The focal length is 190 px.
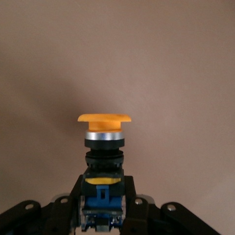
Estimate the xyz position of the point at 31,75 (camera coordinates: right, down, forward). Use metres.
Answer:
(-0.159, -0.077, 0.348)

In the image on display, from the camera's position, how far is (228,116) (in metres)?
0.370

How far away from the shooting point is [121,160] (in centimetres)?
13.5

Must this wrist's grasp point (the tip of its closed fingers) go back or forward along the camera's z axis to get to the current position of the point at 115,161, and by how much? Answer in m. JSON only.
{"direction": "back", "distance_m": 0.034}

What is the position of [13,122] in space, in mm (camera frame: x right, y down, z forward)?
(-195, 10, 357)

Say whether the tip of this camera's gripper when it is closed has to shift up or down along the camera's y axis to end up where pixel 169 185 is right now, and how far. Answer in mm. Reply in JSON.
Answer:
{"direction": "down", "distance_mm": 78}

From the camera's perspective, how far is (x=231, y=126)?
1.223 feet

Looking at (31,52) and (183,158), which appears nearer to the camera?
(31,52)

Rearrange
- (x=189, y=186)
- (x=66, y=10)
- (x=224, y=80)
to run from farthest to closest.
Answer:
(x=189, y=186) > (x=224, y=80) > (x=66, y=10)

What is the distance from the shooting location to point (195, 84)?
0.360 m

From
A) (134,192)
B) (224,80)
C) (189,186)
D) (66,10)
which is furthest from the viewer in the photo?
(189,186)

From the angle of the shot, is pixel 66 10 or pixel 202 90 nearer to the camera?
pixel 66 10

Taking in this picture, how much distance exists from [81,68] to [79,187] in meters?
0.259

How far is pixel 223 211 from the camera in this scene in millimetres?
394

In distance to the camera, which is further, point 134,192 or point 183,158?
point 183,158

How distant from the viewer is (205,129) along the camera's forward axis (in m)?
0.371

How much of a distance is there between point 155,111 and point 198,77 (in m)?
0.104

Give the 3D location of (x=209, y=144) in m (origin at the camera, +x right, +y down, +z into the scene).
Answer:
(0.183, 0.053, 0.375)

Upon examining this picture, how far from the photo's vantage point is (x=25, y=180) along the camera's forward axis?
371 mm

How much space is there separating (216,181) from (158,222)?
34.2 centimetres

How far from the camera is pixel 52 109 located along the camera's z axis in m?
0.357

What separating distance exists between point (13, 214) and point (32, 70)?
29.8cm

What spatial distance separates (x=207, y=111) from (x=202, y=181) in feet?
0.477

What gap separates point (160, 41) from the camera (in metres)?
0.349

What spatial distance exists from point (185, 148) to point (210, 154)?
5.3 cm

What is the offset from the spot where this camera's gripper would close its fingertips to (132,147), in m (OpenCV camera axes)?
(0.037, -0.003, 0.207)

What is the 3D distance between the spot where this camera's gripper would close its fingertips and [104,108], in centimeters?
21.1
